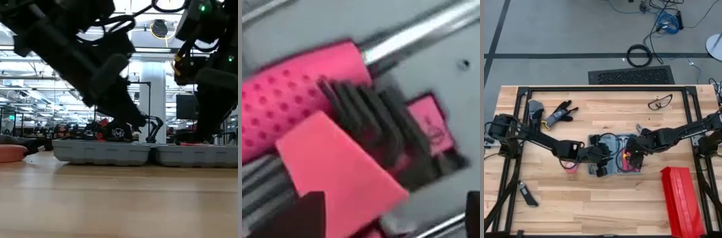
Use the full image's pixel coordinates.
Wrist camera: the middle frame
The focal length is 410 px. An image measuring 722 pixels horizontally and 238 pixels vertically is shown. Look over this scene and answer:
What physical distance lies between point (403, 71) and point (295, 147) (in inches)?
1.62

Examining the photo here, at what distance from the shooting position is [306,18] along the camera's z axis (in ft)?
0.441

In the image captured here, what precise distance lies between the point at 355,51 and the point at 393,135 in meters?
0.029

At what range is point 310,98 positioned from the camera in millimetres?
127

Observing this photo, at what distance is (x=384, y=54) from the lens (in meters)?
0.129

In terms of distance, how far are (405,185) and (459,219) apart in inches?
0.77

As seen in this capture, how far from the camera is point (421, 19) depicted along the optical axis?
13.0 centimetres

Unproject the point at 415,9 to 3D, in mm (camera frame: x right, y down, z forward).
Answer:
(17, -35, 132)

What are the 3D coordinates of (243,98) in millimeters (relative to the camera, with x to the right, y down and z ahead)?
(-37, -6, 128)

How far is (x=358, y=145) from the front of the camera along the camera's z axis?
0.122m

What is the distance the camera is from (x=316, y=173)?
120mm

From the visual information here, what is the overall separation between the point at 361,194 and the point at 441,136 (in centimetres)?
3.0

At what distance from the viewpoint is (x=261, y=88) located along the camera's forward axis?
12.8cm

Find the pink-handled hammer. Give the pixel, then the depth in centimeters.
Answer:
(266,116), 12.7 centimeters

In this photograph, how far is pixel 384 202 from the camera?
119mm
